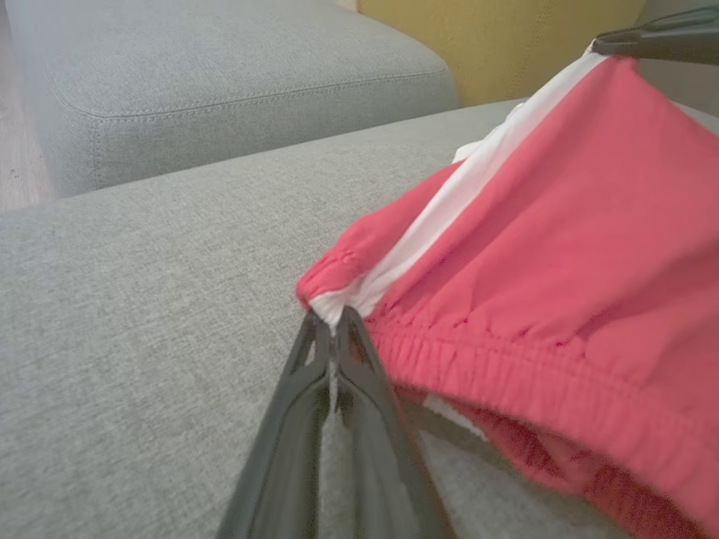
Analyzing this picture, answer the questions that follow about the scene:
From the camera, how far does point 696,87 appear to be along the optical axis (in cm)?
65.0

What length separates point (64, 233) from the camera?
0.15 meters

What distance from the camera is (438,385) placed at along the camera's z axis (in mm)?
96

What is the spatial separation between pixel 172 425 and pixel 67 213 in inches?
5.24

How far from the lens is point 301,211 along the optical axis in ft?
0.58

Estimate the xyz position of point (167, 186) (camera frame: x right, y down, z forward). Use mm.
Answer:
(-102, -45, 189)

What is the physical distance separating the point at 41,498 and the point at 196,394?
4.2 centimetres

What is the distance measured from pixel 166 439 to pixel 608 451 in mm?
108

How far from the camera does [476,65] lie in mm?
611

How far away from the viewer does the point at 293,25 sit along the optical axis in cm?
49.5

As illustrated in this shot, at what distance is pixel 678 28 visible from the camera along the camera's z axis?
0.745ft

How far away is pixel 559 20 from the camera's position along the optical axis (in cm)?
54.3

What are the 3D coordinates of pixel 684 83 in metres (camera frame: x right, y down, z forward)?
(0.563, -0.323, 0.659)

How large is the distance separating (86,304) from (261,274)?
63mm

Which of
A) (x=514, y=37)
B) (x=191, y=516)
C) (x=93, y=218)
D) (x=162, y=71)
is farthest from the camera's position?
(x=514, y=37)

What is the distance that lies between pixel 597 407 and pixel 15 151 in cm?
120.0

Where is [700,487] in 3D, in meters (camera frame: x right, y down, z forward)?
(0.073, 0.046, 0.077)

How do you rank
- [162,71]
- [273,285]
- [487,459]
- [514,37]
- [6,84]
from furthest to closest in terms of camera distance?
[6,84] → [514,37] → [162,71] → [273,285] → [487,459]

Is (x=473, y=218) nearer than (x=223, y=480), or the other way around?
(x=223, y=480)

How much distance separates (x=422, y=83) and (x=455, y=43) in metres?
0.16

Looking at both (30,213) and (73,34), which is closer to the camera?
(30,213)

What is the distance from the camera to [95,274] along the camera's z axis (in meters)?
0.13

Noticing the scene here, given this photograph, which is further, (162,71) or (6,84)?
(6,84)
